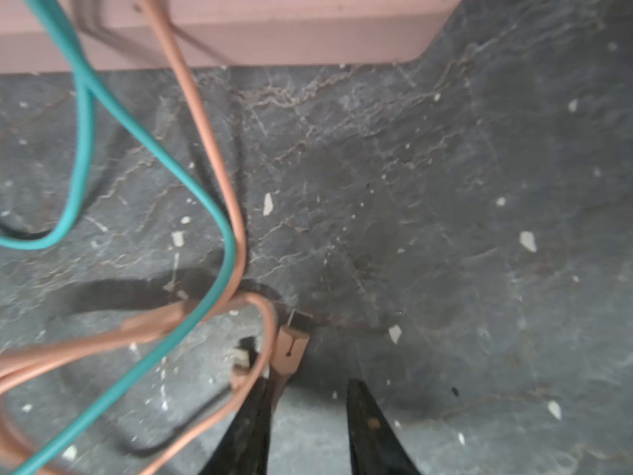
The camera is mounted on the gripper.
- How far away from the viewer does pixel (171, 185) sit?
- 95 millimeters
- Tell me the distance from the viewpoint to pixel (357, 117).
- 85 millimeters
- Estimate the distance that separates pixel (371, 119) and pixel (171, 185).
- 73 millimeters
